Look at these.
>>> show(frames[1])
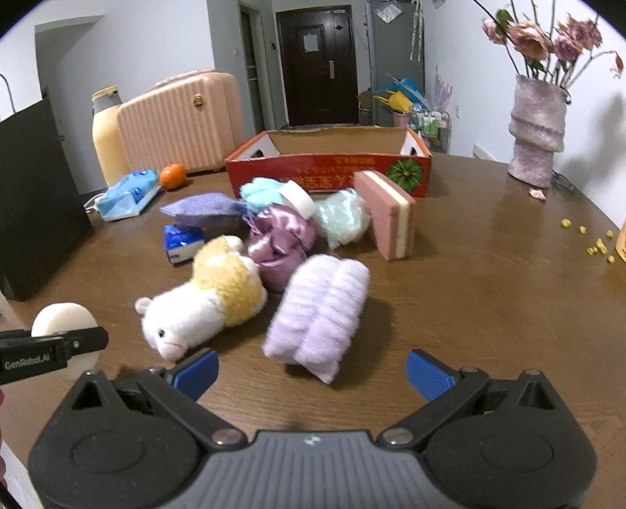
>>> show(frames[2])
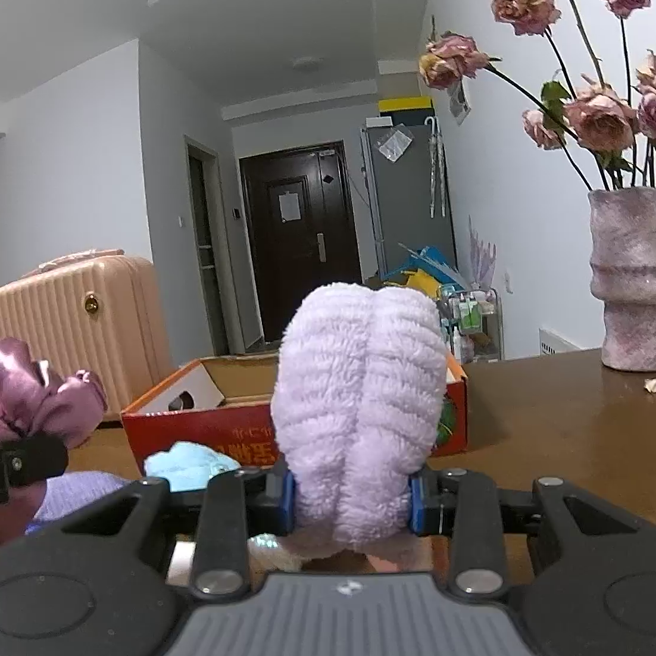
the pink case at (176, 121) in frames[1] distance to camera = 53.4 cm
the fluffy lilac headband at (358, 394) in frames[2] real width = 4.7 cm
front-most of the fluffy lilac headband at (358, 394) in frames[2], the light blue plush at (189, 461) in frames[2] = the fluffy lilac headband
